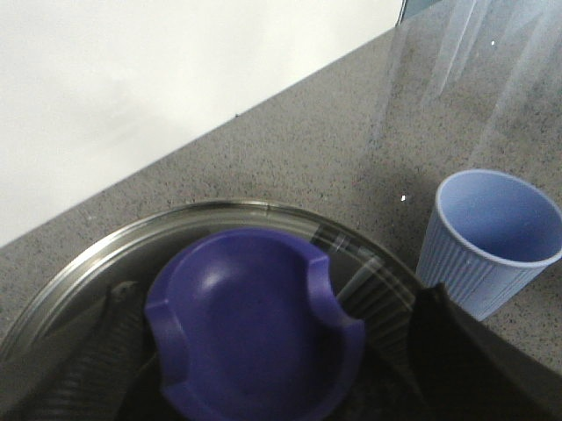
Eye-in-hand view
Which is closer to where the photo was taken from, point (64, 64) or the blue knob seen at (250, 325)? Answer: Closer: the blue knob seen at (250, 325)
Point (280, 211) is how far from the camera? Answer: Depth: 20.9 centimetres.
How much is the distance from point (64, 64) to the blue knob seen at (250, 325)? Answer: Around 26.2 centimetres, point to point.
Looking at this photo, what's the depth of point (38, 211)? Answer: Looks like 35.8 centimetres.
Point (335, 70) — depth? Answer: Somewhere near 57.1 centimetres.
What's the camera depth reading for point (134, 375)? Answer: It's 10.4 centimetres away.
